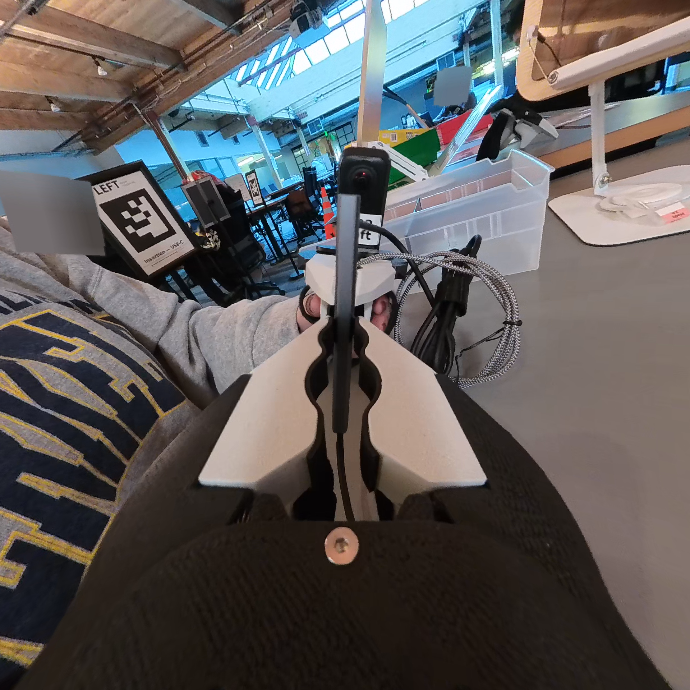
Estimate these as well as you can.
1. Compute the depth of the dark grey hub at (345, 298) in camera coordinates.
Options: 5.3 inches | 2.9 inches | 9.6 inches
5.3 inches
2. Which one is less deep in the scene, the point at (72, 451) or the point at (675, 412)?
Options: the point at (72, 451) | the point at (675, 412)
the point at (675, 412)
3. Can you tell how far the grey table at (597, 373) is from the camera?
Options: 3.9 inches | 7.8 inches
7.8 inches
4. Now find how far the grey table at (597, 373) is from the point at (657, 31).
Options: 13.6 inches | 6.8 inches | 3.4 inches
13.6 inches
5. Is the point at (14, 141) less than 100 inches from the camera?
Options: No | Yes
No
6. For the point at (513, 86) and the point at (689, 490), which is farther from the camera?
Options: the point at (513, 86) | the point at (689, 490)
the point at (513, 86)
